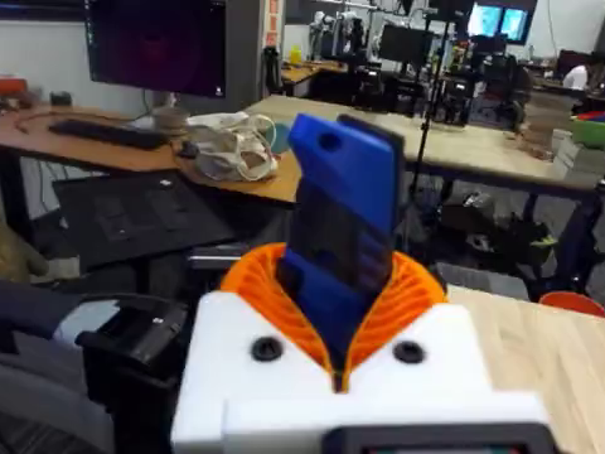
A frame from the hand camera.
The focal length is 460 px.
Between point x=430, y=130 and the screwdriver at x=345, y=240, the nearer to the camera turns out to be the screwdriver at x=345, y=240.
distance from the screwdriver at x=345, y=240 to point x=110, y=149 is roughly 1.5 metres
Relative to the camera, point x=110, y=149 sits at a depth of 1.5 metres.
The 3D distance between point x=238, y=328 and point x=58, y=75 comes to 2.4 metres.
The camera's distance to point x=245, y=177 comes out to 1.4 metres.
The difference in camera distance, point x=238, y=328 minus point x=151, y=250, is -0.7 metres.
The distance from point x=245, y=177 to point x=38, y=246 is 1.3 metres.
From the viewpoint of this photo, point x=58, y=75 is 2.1 metres away.
